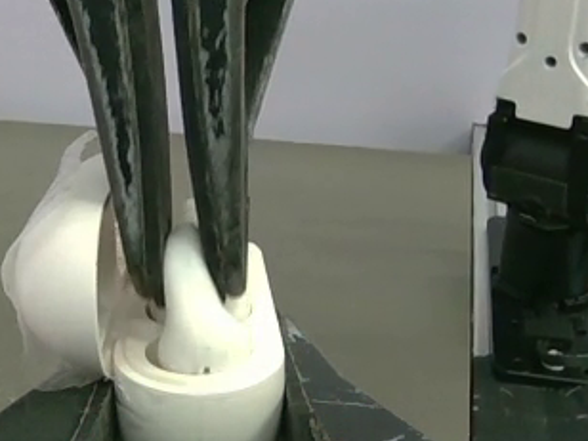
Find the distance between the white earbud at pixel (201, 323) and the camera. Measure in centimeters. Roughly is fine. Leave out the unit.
10
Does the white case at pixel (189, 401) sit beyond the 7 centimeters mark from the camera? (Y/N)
Y
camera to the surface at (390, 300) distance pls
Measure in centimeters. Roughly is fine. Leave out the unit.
55
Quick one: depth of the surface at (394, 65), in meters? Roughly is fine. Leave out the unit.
0.81
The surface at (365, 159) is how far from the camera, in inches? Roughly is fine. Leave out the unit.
30
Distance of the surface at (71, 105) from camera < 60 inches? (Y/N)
Y
